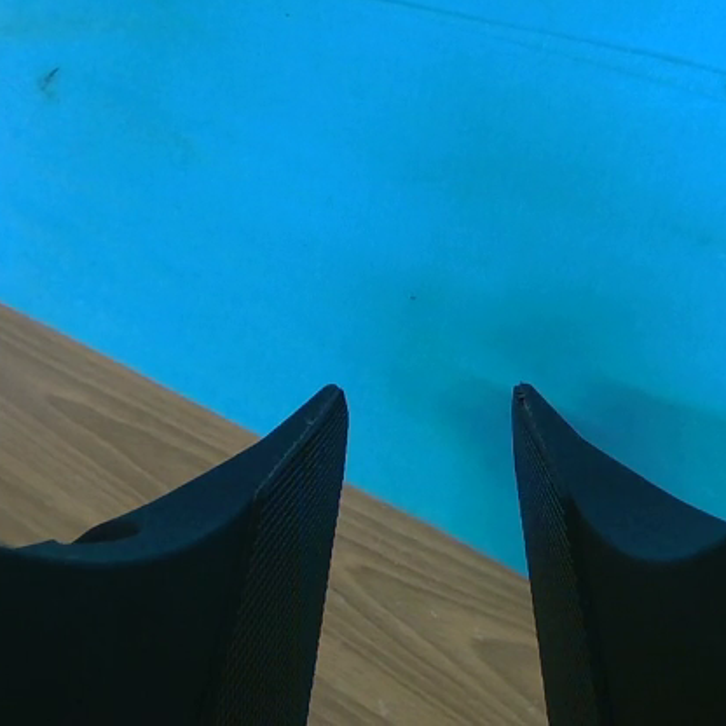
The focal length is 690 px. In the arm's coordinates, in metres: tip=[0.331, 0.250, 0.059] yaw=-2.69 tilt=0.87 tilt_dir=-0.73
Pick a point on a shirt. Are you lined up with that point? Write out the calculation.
Shirt: at (589, 150)
Spot straight below the gripper: (494, 369)
Gap right in the image ~ 0.027 m
Gap up in the image ~ 0.057 m
Image right, in the arm's axes = (cos(yaw), sin(yaw)) = (cos(-2.69), sin(-2.69)) = (-0.900, -0.436)
Image up, in the arm's axes = (-sin(yaw), cos(yaw)) = (0.436, -0.900)
Move = gap right * image right + gap up * image up = 0.027 * (-0.900, -0.436) + 0.057 * (0.436, -0.900) = (0.001, -0.063) m
Target = tip + move = (0.331, 0.250) + (0.001, -0.063) = (0.332, 0.187) m
Length of the move = sqrt(0.001**2 + (-0.063)**2) = 0.063 m
Lined up (within 0.02 m)? 0.063 >= 0.02, so no
